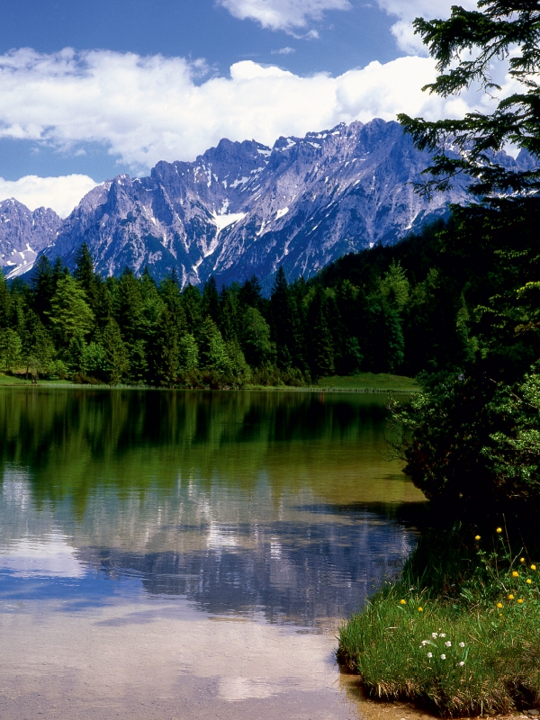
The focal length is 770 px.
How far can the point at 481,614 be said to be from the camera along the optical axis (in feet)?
33.9

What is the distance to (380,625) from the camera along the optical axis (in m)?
9.84

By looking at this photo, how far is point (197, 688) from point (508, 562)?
6797mm

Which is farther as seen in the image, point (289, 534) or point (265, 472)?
point (265, 472)

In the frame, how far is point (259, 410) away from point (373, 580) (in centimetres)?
5819

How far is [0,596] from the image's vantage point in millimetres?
12930

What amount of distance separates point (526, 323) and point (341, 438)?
29.6 m

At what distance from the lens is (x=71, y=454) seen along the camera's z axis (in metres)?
33.3

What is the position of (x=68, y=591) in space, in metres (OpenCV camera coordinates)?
(-3.48, 4.01, 13.35)

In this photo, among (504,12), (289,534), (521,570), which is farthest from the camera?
(289,534)

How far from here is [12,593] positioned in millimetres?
13086

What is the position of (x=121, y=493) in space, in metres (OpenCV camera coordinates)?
(-4.57, 4.10, 23.67)

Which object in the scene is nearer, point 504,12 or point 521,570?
point 521,570

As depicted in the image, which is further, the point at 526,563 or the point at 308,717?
the point at 526,563

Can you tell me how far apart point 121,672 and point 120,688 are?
1.67 ft

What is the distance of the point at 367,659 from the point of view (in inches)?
361

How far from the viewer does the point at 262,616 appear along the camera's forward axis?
1226cm

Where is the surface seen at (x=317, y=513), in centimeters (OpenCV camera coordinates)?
(131, 425, 2136)

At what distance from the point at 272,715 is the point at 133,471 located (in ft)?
69.3

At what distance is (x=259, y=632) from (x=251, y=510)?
1005 centimetres

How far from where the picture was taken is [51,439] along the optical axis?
129ft

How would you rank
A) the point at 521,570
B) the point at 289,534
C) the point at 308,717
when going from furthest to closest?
the point at 289,534
the point at 521,570
the point at 308,717

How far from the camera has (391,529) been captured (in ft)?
63.3
